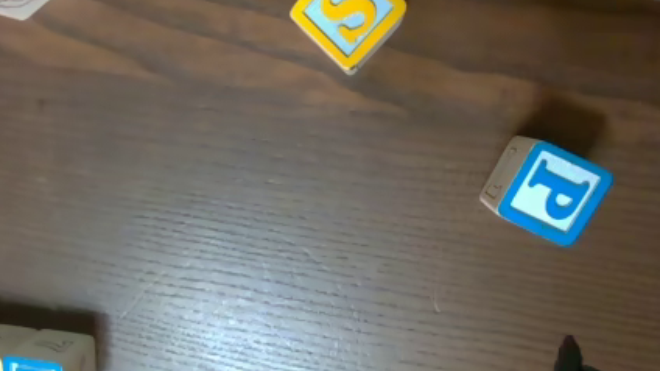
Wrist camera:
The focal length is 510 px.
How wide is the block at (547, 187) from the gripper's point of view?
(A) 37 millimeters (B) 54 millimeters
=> A
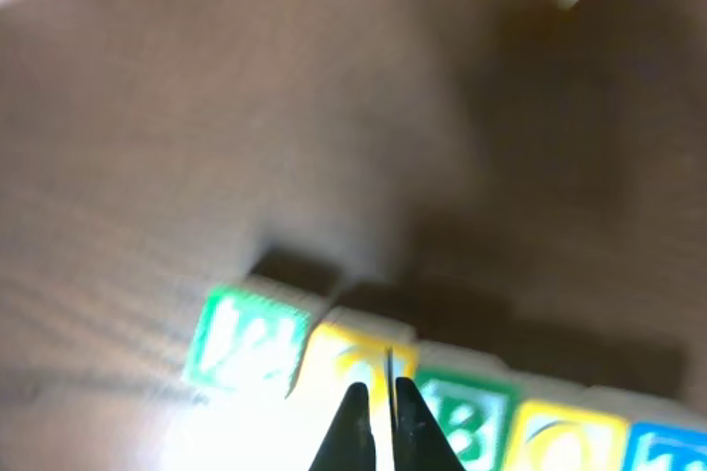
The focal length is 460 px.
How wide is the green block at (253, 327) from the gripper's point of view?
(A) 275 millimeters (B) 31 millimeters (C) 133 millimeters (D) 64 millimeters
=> B
